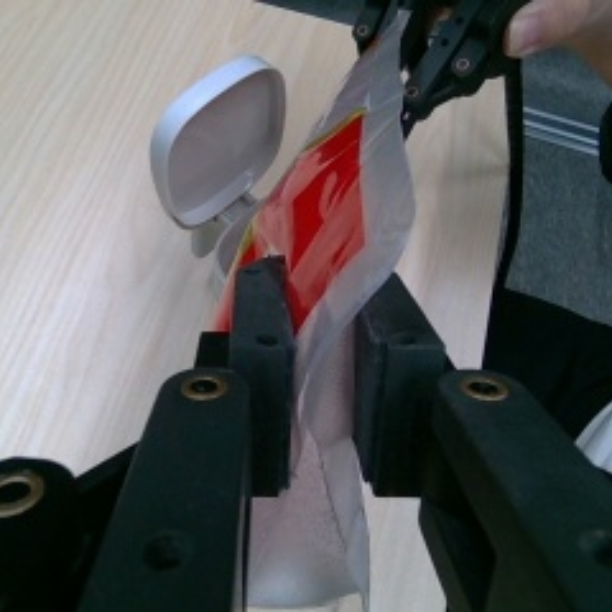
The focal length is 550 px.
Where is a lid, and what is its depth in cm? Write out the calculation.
Position in the image: (218, 136)
Endpoints: (157, 191), (282, 86)
Apparent span = sqrt((282 - 157)**2 + (191 - 86)**2) = 163 px
True span ~ 7.5 cm
Distance from the camera = focal length * true span / apparent span = 550 * 7.5 / 163 = 25.3 cm
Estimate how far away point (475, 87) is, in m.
0.268
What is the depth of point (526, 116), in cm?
124.1
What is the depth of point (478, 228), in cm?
41.5
